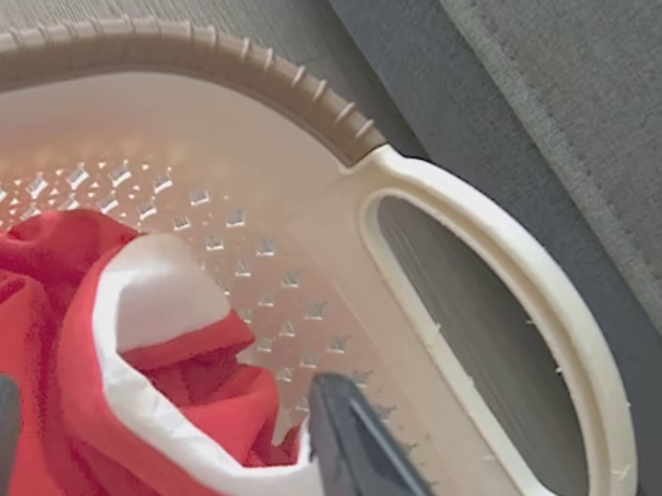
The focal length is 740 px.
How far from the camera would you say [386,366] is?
0.222 meters

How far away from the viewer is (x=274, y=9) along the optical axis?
44.3 centimetres

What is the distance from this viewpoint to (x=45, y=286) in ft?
0.620

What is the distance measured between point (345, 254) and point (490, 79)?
11.9 centimetres

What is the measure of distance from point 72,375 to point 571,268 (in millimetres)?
213

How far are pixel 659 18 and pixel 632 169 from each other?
50 mm

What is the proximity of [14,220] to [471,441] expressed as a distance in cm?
14.5

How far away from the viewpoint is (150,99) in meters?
0.196

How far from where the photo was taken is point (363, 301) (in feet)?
0.723

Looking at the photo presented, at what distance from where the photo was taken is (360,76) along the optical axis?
0.445 metres

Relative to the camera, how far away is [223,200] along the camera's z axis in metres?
0.223

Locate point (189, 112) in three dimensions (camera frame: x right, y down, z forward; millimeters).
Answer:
(-40, -38, 203)

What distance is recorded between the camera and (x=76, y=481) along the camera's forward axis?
166 millimetres

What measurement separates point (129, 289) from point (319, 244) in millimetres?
68

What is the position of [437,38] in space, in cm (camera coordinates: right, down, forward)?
(4.0, -8.3, 31.2)

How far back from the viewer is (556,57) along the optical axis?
0.917ft

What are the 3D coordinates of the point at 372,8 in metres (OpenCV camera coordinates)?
(0.016, -0.102, 0.331)
